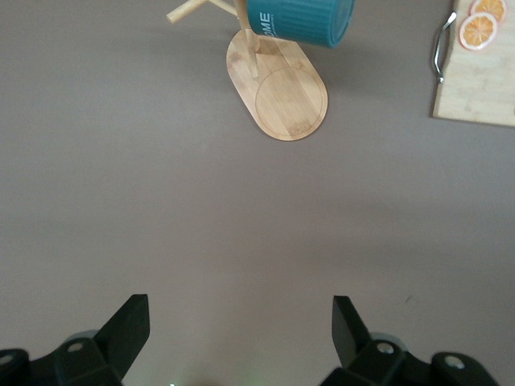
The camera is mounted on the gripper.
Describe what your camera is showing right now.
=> A plain grey surface with a teal cup on a wooden stand at the top, a board with orange slices in the upper right corner, and two black gripper fingers at the bottom.
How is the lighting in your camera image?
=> Soft and fairly dim.
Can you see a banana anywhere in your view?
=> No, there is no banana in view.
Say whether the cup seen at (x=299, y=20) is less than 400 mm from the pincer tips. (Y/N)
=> Y.
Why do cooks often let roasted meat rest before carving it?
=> Resting helps the meat hold on to more of its juices when it is cut.
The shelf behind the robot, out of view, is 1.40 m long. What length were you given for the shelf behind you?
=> 1.40 m
